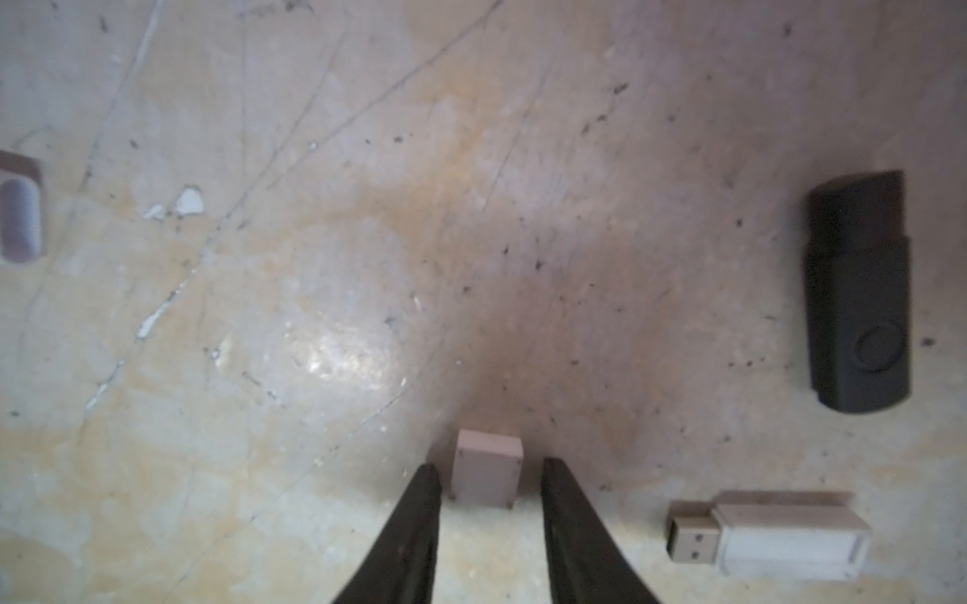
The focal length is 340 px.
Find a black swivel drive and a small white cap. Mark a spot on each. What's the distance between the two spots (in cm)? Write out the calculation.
Black swivel drive: pixel (858, 302), depth ≈ 7.9 cm
Small white cap: pixel (487, 461), depth ≈ 9.0 cm
Offset across the image ≈ 9.5 cm
Depth offset = 9.0 − 7.9 = 1.1 cm
Straight-line distance = √(offset across the image² + depth offset²) = √(9.5² + 1.1²) = 9.6 cm
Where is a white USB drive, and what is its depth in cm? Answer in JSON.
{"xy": [784, 535], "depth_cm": 9.6}
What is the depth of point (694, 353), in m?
0.091
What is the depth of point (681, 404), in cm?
9.4
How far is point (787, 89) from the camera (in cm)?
7.6
